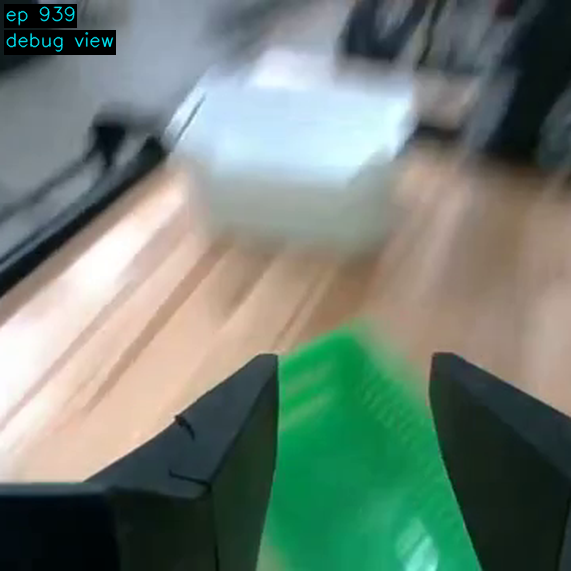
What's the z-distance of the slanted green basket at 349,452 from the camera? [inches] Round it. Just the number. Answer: 13
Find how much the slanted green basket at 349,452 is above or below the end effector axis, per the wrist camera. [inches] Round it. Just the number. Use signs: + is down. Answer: 6
